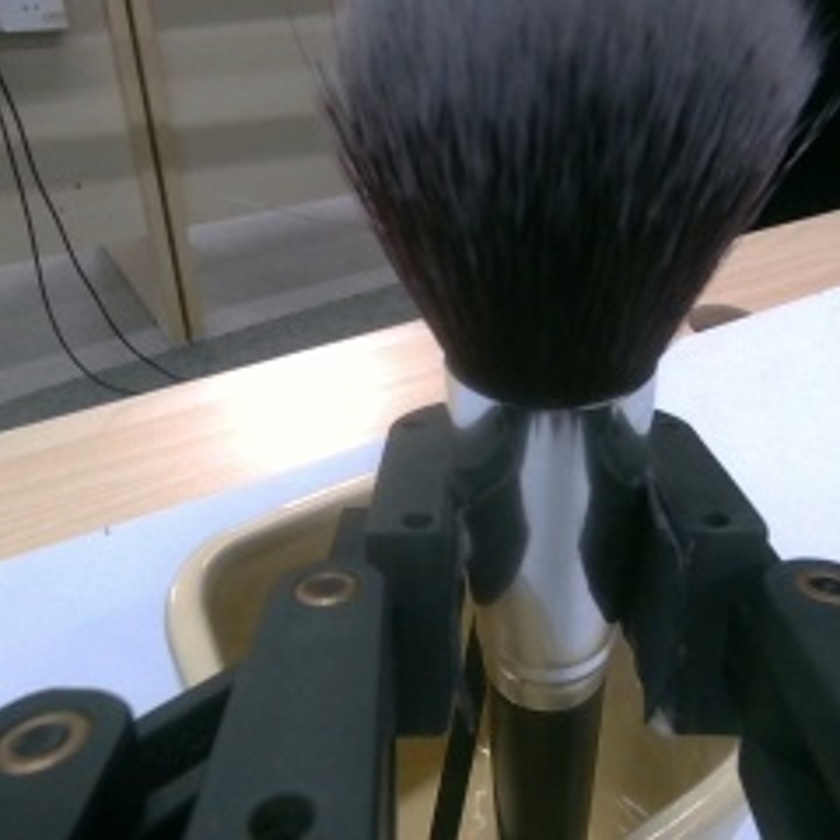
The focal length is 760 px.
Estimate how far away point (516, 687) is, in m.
0.097
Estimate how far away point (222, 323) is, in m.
1.500
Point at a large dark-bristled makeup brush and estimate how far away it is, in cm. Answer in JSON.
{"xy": [568, 131], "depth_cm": 6.2}
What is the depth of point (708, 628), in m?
0.077
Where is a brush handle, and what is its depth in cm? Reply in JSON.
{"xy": [540, 740], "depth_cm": 10.5}
